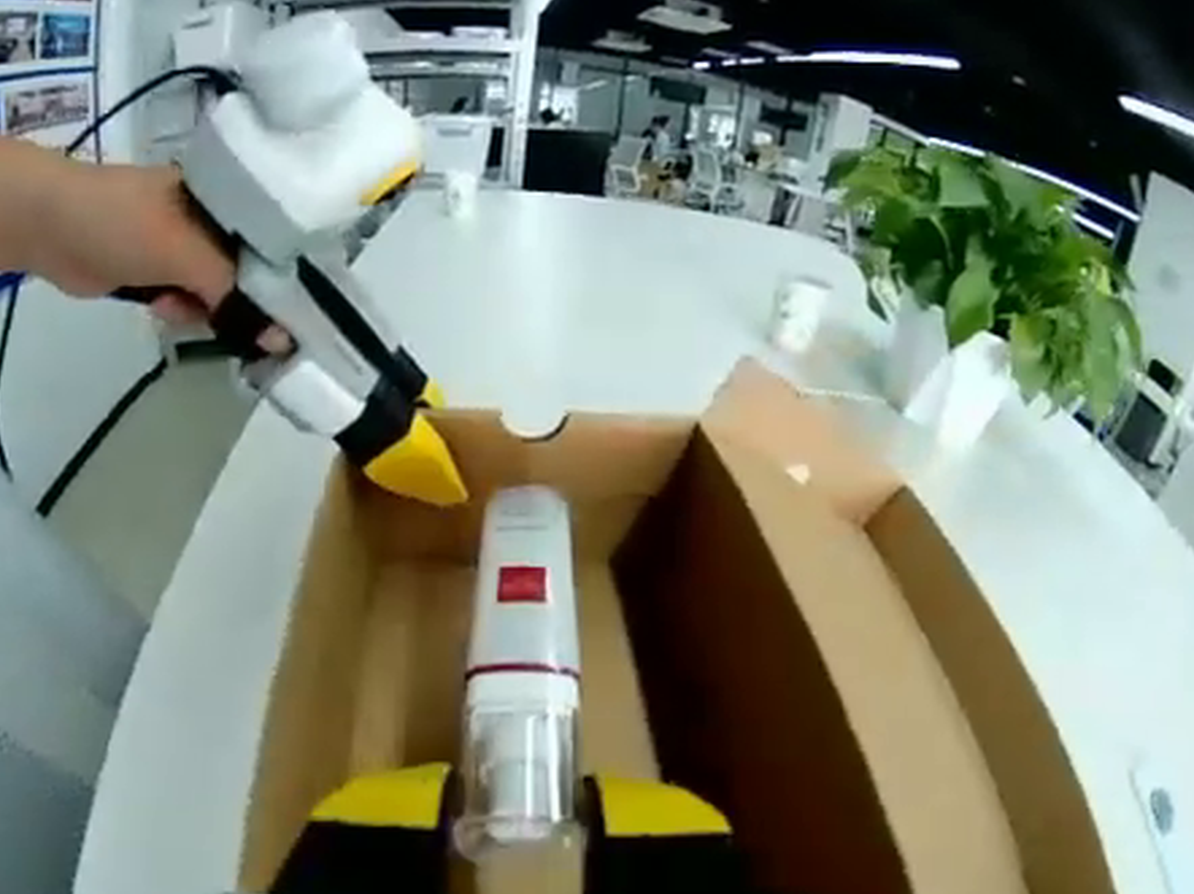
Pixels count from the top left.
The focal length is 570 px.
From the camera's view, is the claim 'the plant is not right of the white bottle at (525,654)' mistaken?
Yes
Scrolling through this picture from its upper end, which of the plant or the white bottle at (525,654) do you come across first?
The plant
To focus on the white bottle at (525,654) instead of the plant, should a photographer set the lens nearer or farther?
Nearer
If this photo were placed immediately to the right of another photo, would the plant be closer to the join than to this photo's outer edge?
No
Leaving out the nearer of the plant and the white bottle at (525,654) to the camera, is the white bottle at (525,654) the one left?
No
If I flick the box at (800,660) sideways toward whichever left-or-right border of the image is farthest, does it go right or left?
Left
